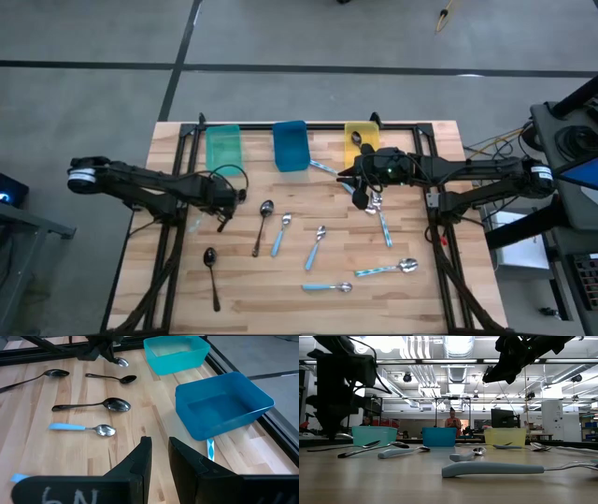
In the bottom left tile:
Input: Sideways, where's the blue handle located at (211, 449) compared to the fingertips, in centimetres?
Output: Looks like 11.6 cm right.
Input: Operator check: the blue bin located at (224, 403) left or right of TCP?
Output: Hmm, right.
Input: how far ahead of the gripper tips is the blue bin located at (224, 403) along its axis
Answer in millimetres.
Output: The blue bin located at (224, 403): 291 mm.
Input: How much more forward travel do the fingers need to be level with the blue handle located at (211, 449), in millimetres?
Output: 171 mm or so.
